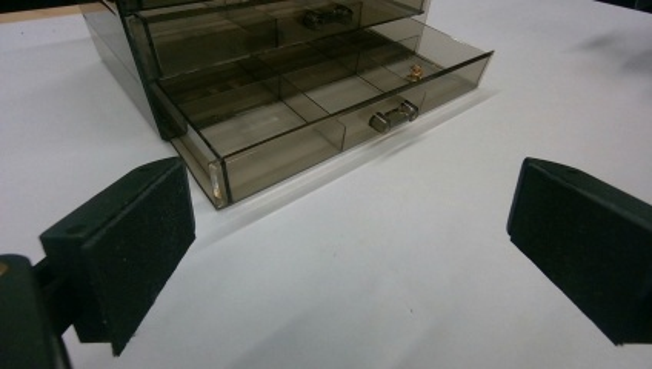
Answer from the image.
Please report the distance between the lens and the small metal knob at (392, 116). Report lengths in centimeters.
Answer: 20.4 centimeters
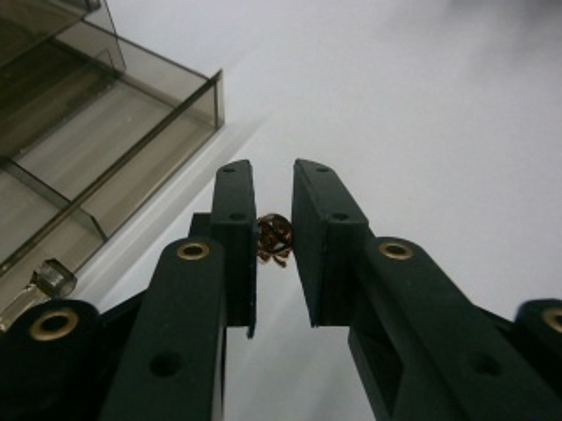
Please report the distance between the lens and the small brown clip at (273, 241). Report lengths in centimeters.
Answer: 10.4 centimeters
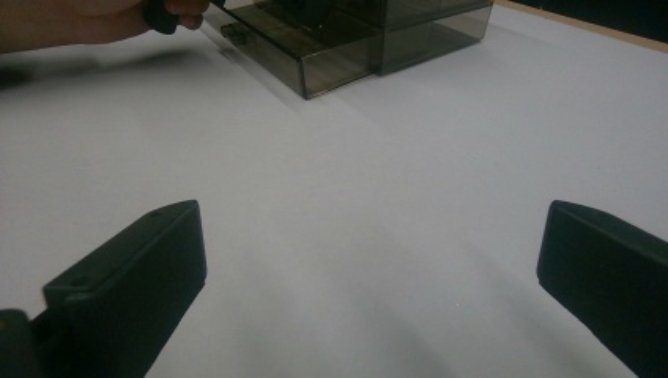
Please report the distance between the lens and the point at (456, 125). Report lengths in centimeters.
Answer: 22.9 centimeters
